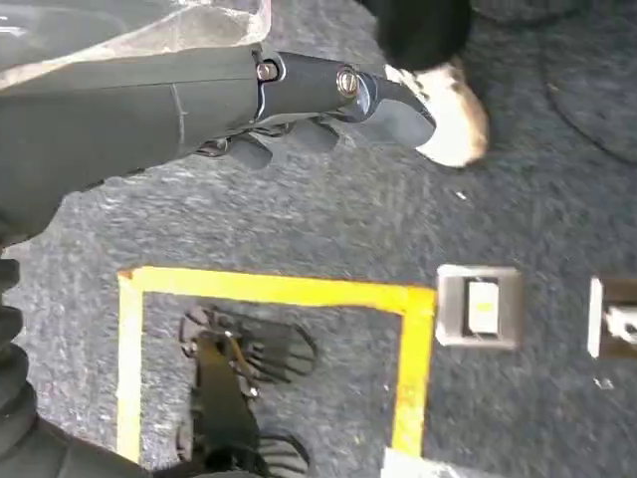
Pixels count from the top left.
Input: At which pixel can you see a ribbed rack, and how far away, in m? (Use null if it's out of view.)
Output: null
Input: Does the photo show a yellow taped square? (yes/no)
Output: Yes
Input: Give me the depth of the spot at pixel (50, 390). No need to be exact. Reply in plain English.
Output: Roughly 0.84 m.
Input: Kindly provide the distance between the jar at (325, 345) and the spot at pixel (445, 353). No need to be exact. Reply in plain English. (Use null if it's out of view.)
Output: null
